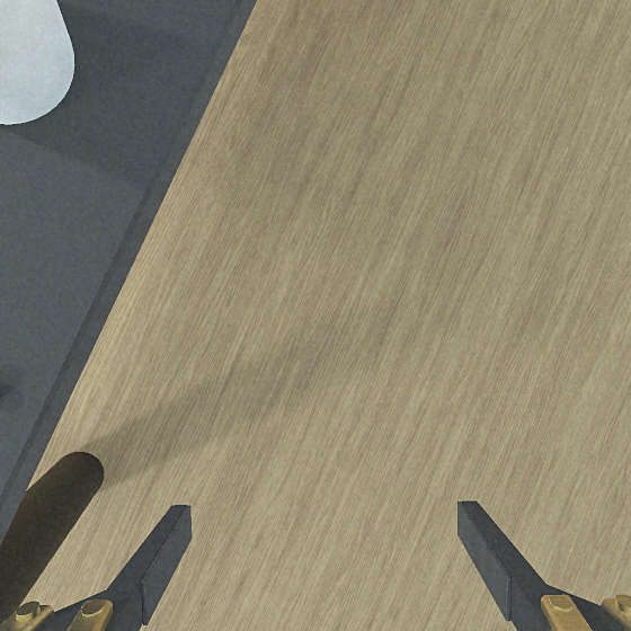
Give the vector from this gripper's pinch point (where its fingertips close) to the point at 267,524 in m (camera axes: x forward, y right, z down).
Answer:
(0.728, -0.100, 0.351)

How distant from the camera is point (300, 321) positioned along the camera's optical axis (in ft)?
2.899

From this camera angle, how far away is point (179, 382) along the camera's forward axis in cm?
83.9

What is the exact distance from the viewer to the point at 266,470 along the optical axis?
878 millimetres

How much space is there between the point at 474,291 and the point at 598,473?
1.794 ft

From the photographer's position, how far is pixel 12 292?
6.80 inches

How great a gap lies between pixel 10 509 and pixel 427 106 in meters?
0.981

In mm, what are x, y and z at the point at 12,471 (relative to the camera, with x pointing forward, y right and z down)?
(175, -121, 63)

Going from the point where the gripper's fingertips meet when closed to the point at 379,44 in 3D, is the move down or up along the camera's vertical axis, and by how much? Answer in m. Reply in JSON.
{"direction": "up", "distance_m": 0.633}

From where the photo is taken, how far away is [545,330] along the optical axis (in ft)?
3.282

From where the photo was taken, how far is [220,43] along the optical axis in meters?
0.188

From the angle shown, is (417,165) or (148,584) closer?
(148,584)

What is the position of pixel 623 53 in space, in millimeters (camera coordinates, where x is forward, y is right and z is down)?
(1023, 724, -616)

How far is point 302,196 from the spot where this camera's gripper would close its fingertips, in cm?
78.9

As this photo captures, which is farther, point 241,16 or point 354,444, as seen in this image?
point 354,444

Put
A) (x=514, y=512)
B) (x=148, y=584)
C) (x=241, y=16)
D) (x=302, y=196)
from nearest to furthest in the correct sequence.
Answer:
1. (x=148, y=584)
2. (x=241, y=16)
3. (x=302, y=196)
4. (x=514, y=512)

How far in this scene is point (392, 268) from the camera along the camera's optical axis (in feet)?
3.021

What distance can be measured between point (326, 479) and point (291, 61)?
0.849m

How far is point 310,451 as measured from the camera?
895mm

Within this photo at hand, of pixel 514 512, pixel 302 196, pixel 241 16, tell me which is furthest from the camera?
pixel 514 512

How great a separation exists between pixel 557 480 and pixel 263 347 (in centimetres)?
75.8

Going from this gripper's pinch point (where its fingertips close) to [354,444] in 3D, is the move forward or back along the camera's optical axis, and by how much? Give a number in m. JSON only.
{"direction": "forward", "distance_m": 0.760}

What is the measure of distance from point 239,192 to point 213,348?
311 millimetres

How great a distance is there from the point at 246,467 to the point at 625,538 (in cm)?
94.7

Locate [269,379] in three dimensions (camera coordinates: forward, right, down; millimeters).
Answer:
(874, -92, 128)

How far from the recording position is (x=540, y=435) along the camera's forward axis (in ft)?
3.297

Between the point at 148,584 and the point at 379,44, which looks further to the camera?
the point at 379,44
